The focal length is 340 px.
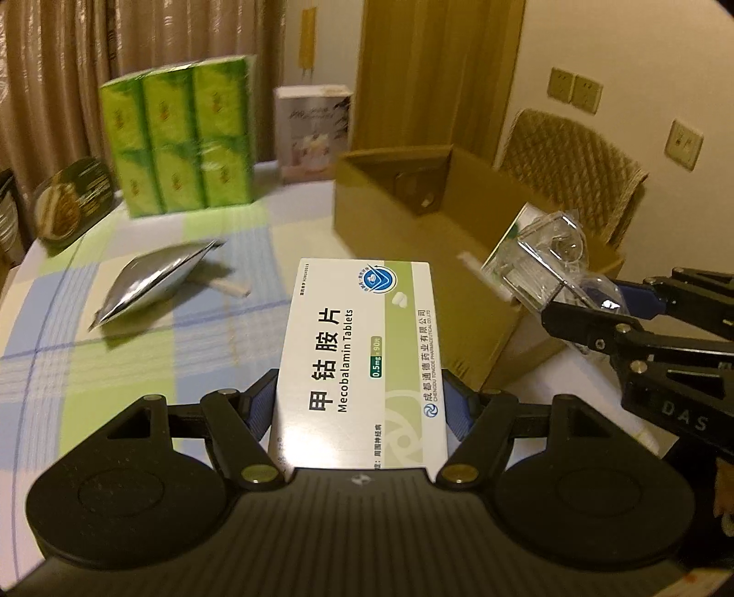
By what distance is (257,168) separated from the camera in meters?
0.696

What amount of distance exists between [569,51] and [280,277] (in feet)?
3.010

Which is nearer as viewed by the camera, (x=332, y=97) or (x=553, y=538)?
(x=553, y=538)

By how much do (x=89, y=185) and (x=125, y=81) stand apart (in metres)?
0.224

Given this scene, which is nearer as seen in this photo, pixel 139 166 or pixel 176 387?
pixel 176 387

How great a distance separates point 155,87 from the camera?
0.384m

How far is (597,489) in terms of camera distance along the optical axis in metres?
0.046

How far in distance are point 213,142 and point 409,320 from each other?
0.490 meters

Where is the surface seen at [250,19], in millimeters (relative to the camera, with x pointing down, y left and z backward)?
(-1112, 450, -1009)

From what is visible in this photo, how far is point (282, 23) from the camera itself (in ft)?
3.570

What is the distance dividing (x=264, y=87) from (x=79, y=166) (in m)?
1.067

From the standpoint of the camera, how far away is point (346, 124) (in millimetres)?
590

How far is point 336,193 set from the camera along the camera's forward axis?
467 millimetres

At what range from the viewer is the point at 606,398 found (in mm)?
318

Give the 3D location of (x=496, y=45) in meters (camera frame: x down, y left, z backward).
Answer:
(-0.695, -0.380, -0.725)

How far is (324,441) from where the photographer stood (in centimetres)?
11.9

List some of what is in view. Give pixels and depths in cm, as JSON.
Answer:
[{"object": "silver foil pouch", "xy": [152, 285], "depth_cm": 34.1}, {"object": "cardboard box", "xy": [413, 239], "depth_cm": 32.5}, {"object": "white-and-green tablet box", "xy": [367, 349], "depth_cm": 14.4}, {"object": "checked tablecloth", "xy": [138, 358], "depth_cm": 31.8}, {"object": "white carton", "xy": [314, 133], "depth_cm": 58.6}]
